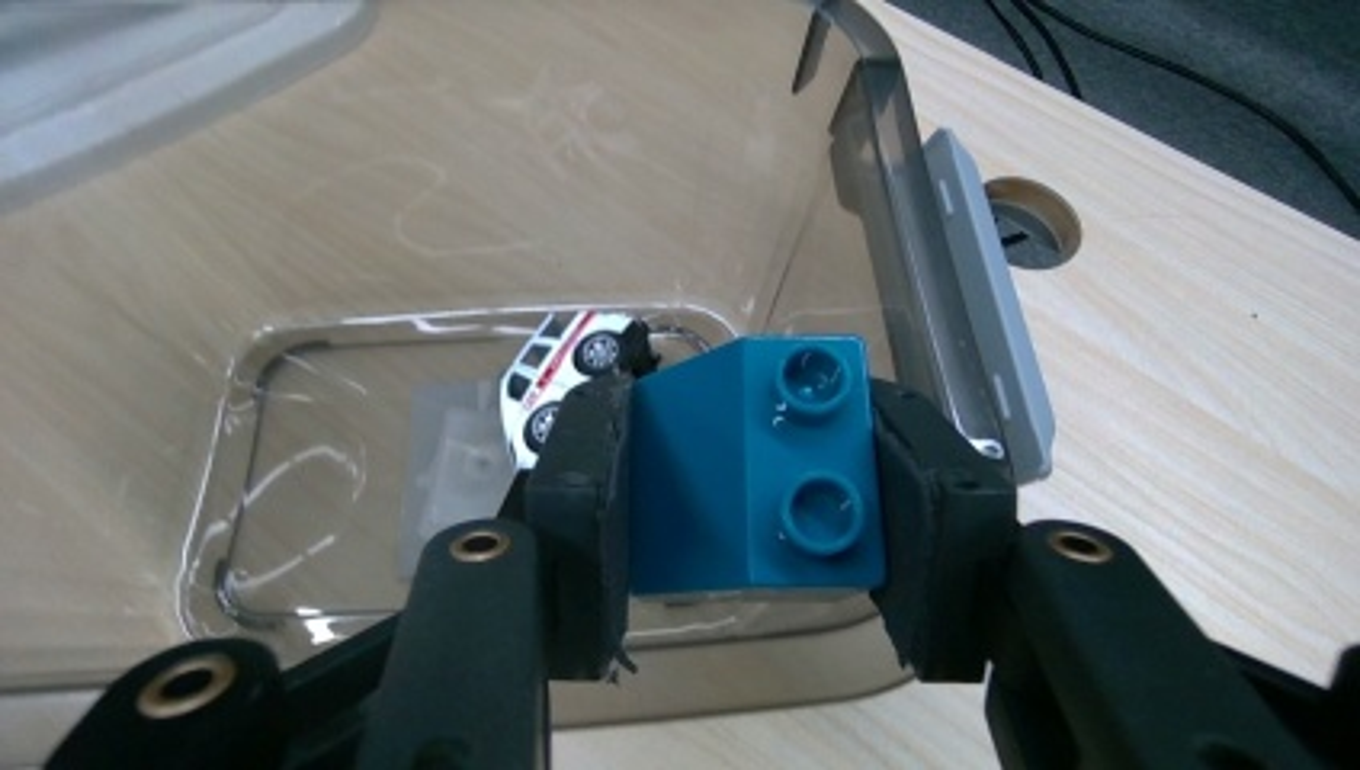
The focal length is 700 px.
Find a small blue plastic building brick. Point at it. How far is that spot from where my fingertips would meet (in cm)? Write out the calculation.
Where the fingertips would meet: pixel (734, 425), depth ~ 11.2 cm
Small blue plastic building brick: pixel (752, 476), depth ~ 8.2 cm
Ahead = object depth - fingertip depth = 8.2 - 11.2 = -3.0 cm
Right of the fingertips ~ 0.0 cm
Down from the fingertips ~ 0.4 cm
Straight-line distance = sqrt(ahead**2 + right**2 + down**2) = sqrt((-3.0)**2 + 0.0**2 + 0.4**2) = 3.0 cm
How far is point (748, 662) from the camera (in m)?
0.10
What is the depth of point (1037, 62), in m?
1.25
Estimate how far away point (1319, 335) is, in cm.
28.1
